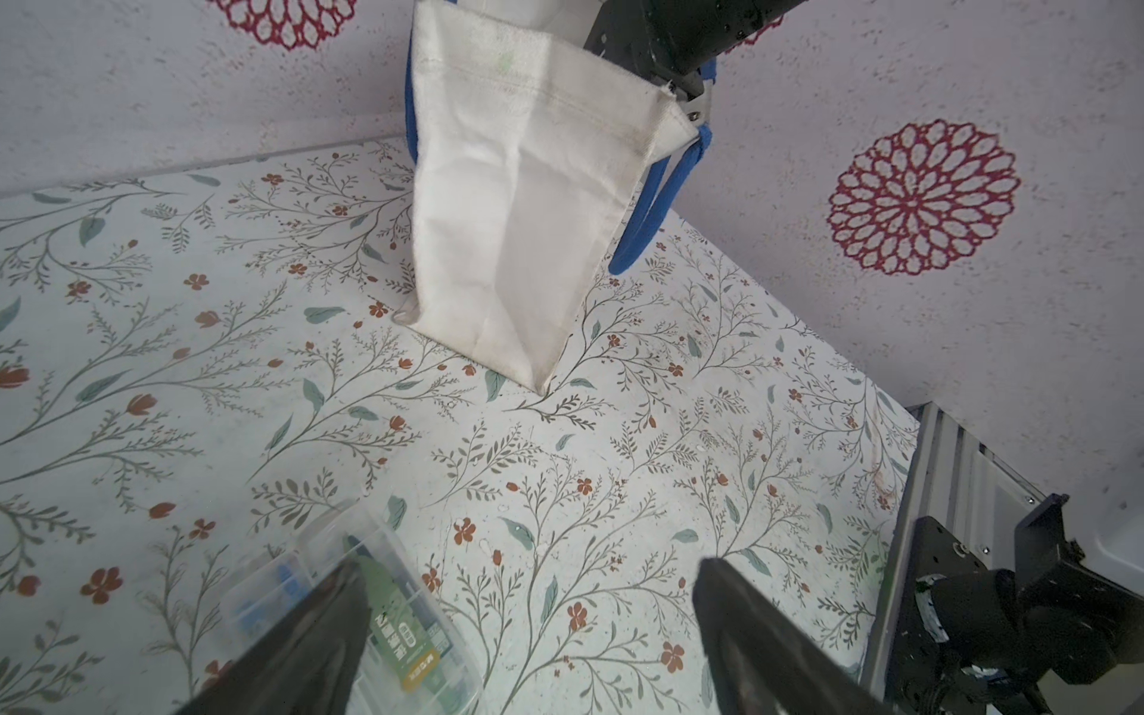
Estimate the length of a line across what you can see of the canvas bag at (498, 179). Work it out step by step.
Real size ~ 23.1 cm
Edge pixels: (420, 332), (568, 44)
Apparent size = sqrt((568 - 420)**2 + (332 - 44)**2) = 324 px
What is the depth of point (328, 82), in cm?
46.2
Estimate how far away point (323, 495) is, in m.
0.27
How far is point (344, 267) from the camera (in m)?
0.38
